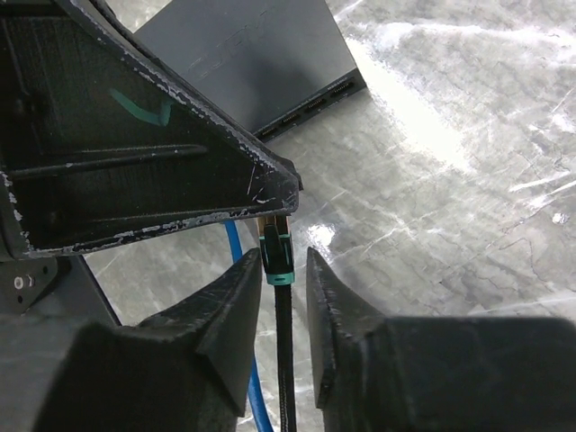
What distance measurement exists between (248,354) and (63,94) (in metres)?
0.09

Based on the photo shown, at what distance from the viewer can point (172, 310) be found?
0.09 m

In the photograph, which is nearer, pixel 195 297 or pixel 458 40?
pixel 195 297

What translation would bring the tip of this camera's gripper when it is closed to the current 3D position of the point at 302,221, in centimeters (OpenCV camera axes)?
(1.0, -1.4, 5.6)

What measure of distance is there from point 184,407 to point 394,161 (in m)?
0.16

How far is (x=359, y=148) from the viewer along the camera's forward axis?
19.3cm

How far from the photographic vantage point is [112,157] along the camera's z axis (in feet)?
0.33

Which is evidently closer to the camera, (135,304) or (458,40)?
(458,40)

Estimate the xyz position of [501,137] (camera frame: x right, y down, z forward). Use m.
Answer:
(0.099, -0.037, 0.167)

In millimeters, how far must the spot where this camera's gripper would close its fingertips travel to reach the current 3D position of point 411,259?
74

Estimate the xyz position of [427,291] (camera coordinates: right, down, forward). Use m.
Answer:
(0.067, 0.039, 0.180)

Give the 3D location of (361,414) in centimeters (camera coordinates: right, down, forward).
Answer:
(0.9, 2.7, 4.7)

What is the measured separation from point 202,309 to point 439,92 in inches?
6.21

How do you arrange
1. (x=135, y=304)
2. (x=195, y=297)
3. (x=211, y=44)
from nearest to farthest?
1. (x=195, y=297)
2. (x=211, y=44)
3. (x=135, y=304)

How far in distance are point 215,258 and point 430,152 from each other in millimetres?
142

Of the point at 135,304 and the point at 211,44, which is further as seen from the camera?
the point at 135,304

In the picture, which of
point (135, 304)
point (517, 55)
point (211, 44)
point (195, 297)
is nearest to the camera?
point (195, 297)

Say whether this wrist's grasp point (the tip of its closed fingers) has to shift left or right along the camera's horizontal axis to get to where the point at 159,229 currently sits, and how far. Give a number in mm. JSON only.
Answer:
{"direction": "left", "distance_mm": 36}

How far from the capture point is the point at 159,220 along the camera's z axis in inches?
4.32

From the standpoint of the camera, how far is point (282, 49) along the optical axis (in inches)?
7.20

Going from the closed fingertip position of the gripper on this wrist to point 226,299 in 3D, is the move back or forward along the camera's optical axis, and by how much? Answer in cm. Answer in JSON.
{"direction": "back", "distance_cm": 5.7}

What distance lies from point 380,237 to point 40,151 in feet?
0.49

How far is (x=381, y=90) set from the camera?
0.618ft

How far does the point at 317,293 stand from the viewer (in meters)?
0.10

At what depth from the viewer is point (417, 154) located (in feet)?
0.60

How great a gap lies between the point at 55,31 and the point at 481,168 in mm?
173

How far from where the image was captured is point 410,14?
183 millimetres
